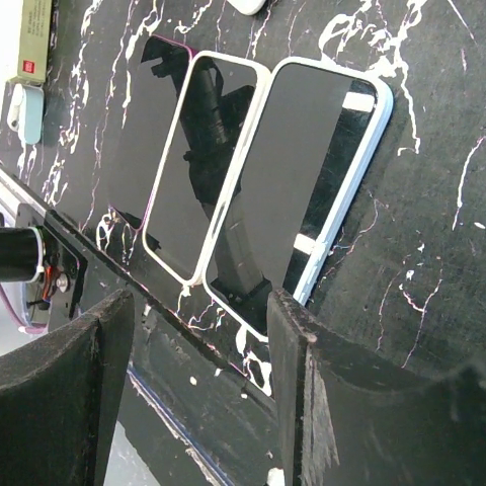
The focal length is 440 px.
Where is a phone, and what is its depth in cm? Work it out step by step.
Position in the image: (326, 106)
Opposite edges: (236, 318), (342, 68)
Apparent span = √((342 - 236)² + (318 - 68)²) = 272 px
Physical span ≈ 15.0 cm
Distance = focal length × physical span / apparent span = 440 × 15.0 / 272 = 24.3 cm
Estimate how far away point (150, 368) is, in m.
0.359
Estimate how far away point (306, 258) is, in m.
0.234
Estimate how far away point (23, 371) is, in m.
0.078
